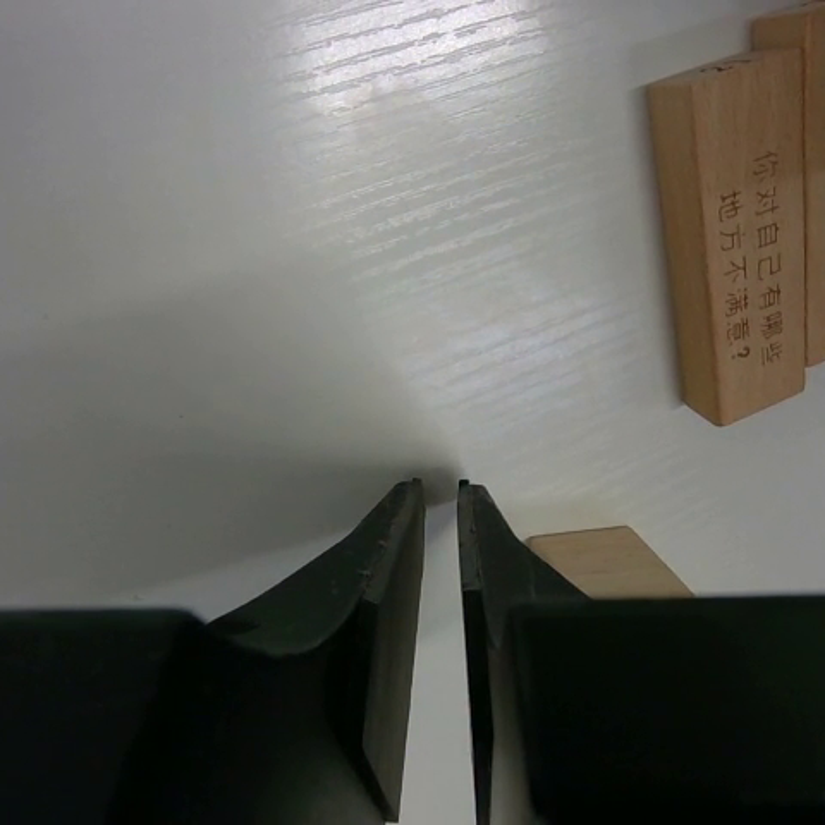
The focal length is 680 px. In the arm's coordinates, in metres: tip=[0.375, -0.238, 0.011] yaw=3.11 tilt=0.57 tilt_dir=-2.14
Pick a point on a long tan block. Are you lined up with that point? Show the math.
Long tan block: at (729, 116)
Spot straight below the gripper: (431, 489)
Offset right in the image ~ 0.054 m
Offset up in the image ~ 0.078 m
Image right, in the arm's axes = (cos(yaw), sin(yaw)) = (cos(3.11), sin(3.11)) = (-1.000, 0.032)
Image up, in the arm's axes = (-sin(yaw), cos(yaw)) = (-0.032, -1.000)
Move = offset right * image right + offset up * image up = 0.054 * (-1.000, 0.032) + 0.078 * (-0.032, -1.000) = (-0.056, -0.076) m
Target = tip + move = (0.375, -0.238) + (-0.056, -0.076) = (0.319, -0.314) m
Distance to move = sqrt((-0.056)**2 + (-0.076)**2) = 0.094 m
Lined up (within 0.02 m)? 0.094 >= 0.02, so no
